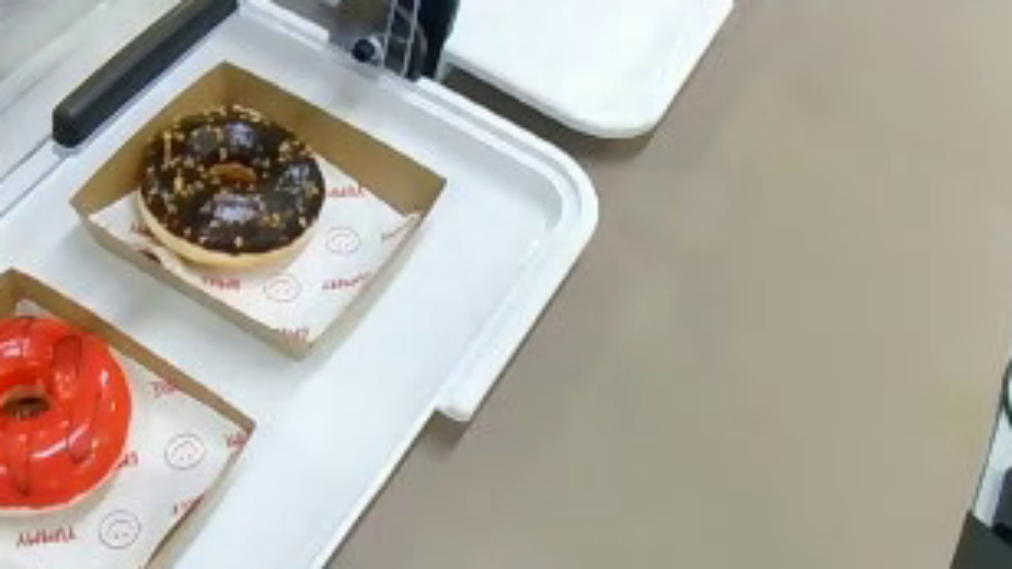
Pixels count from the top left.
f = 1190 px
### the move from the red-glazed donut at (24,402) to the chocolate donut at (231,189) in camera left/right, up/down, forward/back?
8.1 cm to the right, 10.4 cm up, 7.6 cm forward

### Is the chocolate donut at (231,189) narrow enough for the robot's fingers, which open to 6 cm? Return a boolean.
False

